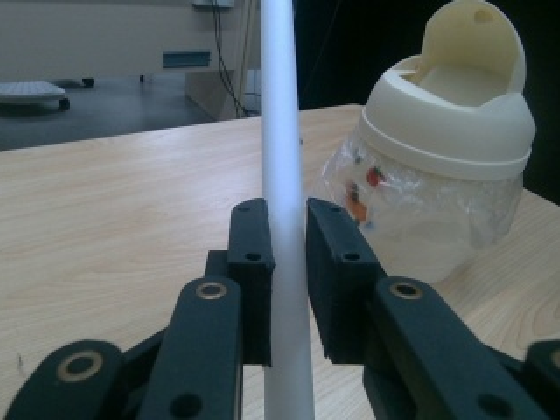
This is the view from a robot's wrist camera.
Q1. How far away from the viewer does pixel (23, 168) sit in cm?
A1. 40.0

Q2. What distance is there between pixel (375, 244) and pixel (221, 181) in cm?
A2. 20.0

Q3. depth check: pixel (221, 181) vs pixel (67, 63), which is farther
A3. pixel (67, 63)

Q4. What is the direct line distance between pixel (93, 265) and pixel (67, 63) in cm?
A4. 126.8

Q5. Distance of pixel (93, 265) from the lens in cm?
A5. 31.2

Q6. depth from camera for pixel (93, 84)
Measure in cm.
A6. 203.8

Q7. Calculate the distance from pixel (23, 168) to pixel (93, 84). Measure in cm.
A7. 192.1

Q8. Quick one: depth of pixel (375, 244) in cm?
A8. 34.1

